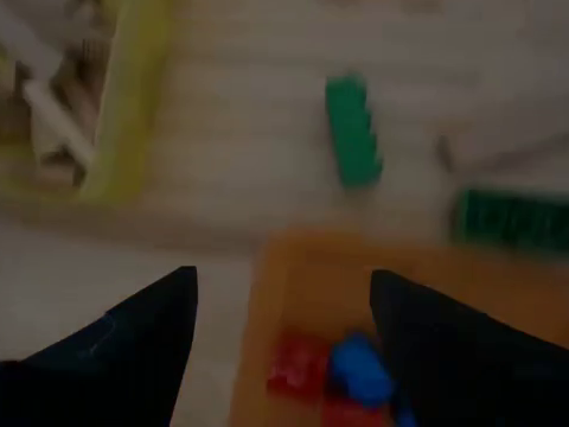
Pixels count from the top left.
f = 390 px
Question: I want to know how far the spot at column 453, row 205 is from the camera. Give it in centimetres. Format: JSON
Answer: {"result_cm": 24.6}

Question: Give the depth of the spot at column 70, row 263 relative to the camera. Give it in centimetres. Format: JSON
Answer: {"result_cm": 27.7}

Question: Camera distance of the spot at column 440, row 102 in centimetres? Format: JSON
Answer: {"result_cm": 25.4}

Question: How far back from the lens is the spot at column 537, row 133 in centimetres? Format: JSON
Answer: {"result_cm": 24.0}

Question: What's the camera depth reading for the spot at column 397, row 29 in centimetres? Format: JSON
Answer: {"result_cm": 26.3}

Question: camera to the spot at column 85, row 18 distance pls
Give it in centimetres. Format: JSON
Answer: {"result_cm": 26.6}

